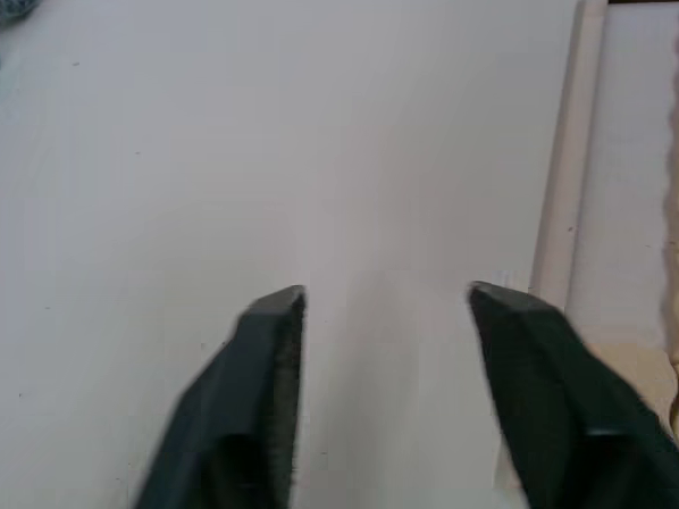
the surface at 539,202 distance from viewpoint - 0.15 m
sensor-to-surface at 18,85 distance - 0.29 m
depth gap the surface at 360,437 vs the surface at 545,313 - 0.06 m
